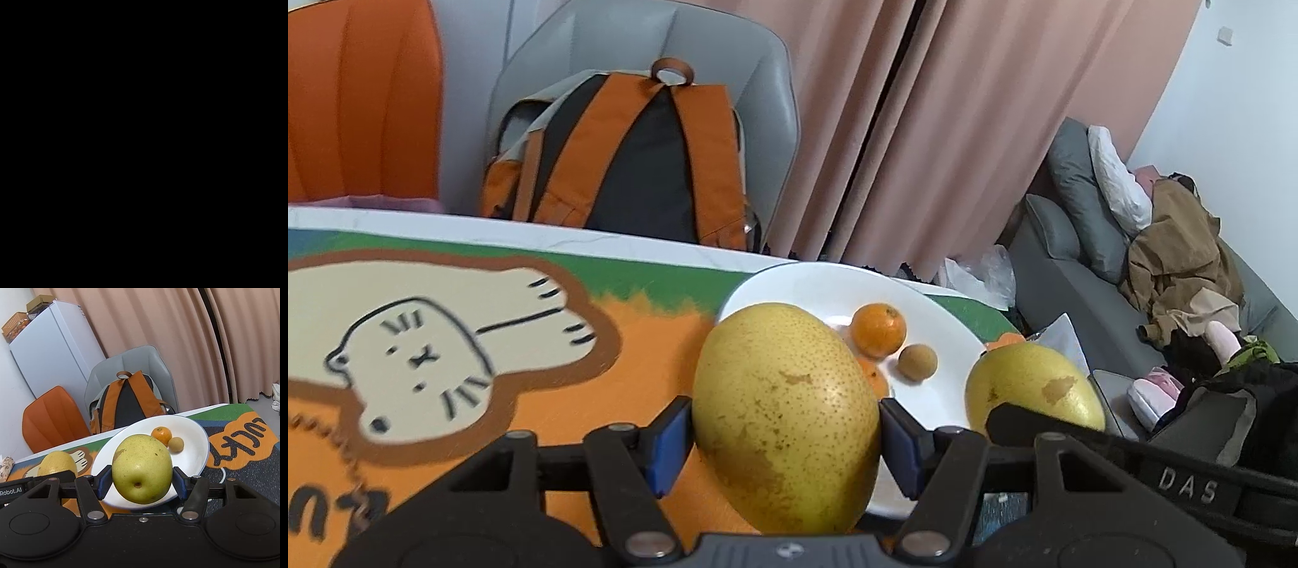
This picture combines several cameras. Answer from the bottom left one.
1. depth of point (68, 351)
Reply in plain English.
I'd say 87.2 centimeters.
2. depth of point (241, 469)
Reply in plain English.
I'd say 19.7 centimeters.
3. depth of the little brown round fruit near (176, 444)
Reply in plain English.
I'd say 26.6 centimeters.
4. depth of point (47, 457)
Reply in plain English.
I'd say 19.0 centimeters.
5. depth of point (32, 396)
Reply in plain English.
I'd say 106.8 centimeters.
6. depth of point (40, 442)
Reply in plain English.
I'd say 97.3 centimeters.
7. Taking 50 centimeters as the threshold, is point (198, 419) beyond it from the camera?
no
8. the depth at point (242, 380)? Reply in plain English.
Somewhere near 124.9 centimeters.
